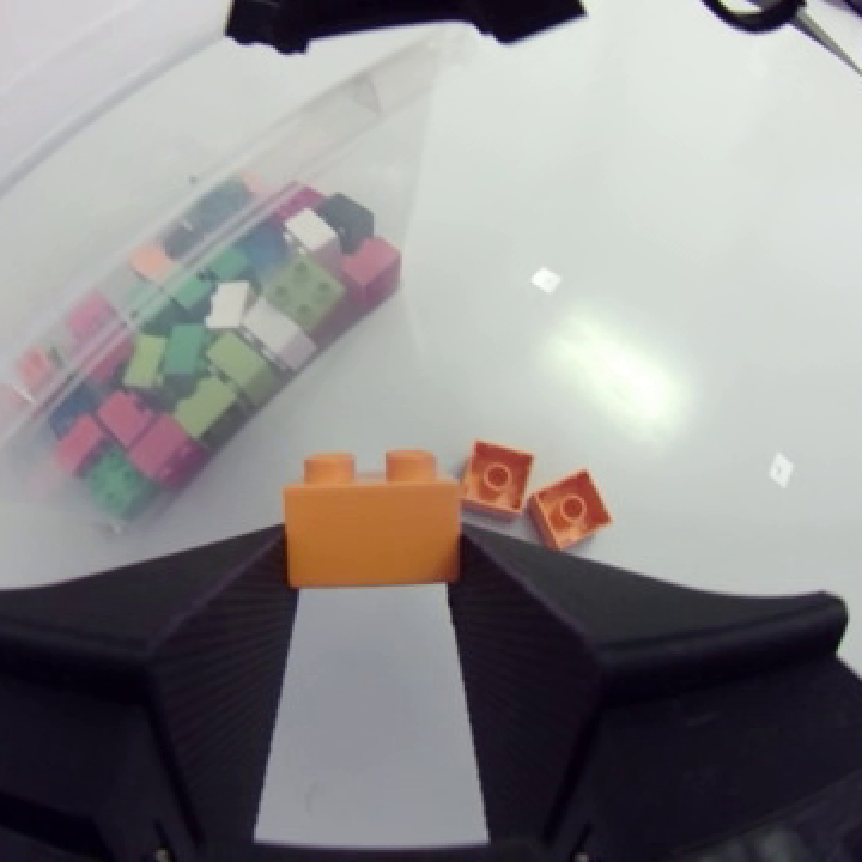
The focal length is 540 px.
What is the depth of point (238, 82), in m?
0.454
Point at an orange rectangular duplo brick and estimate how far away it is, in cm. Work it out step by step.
Position in the image: (374, 518)
Edges: (286, 523), (461, 516)
Size in pixels = sqrt((461 - 286)^2 + (523 - 516)^2) = 175 px
Real size ≈ 3.2 cm
Distance = focal length * real size / size in pixels = 540 * 3.2 / 175 = 9.9 cm
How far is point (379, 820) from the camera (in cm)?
20.9
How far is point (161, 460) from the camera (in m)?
0.248
